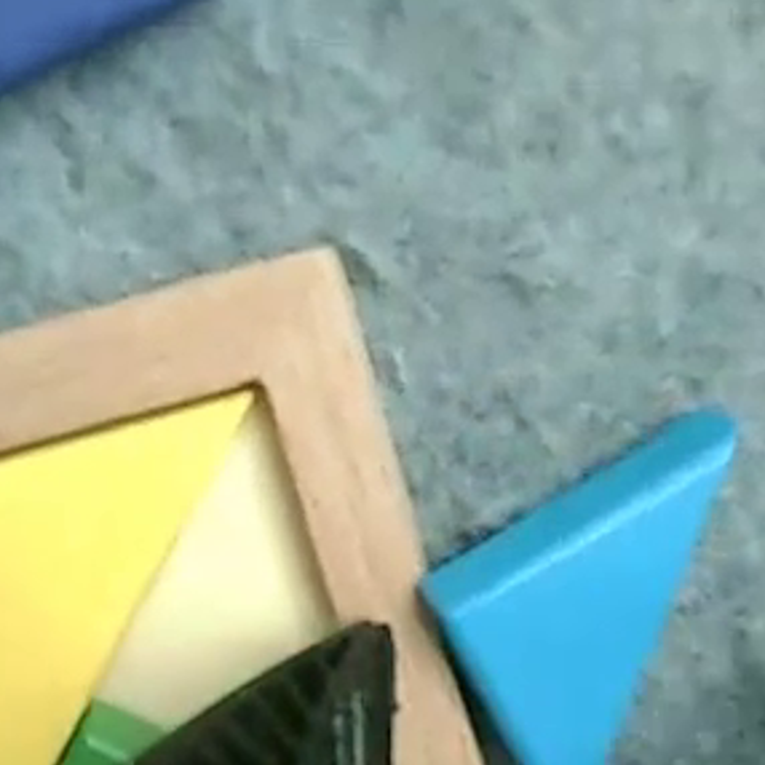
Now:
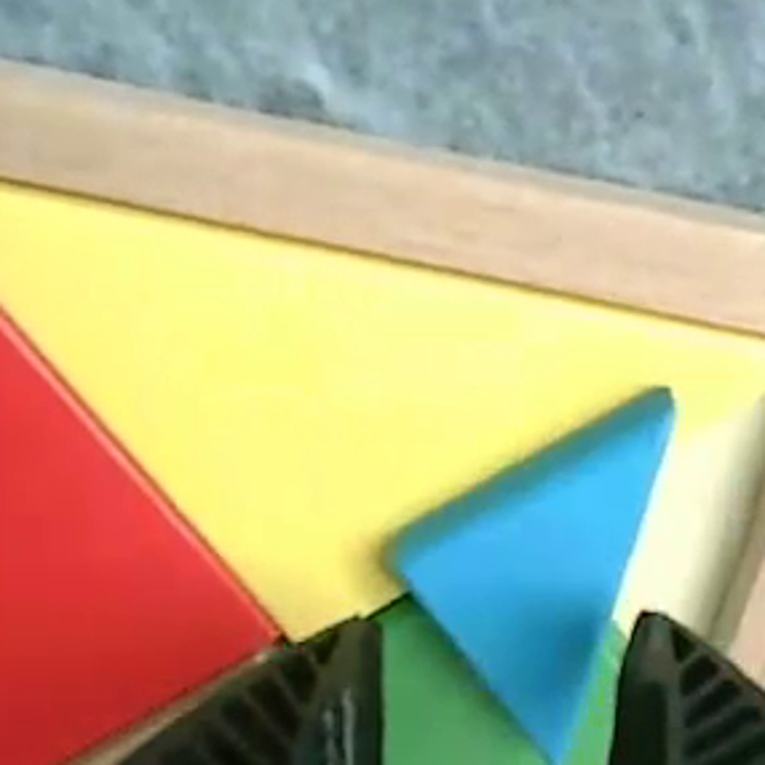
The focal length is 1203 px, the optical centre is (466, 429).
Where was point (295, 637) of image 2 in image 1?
out of view
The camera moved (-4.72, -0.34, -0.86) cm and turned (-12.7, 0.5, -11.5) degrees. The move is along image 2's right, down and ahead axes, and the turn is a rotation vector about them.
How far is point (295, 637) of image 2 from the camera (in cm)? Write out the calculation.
Same point in image 1: out of view, so can't triangulate
Depth by eye ≈ 15.0 cm
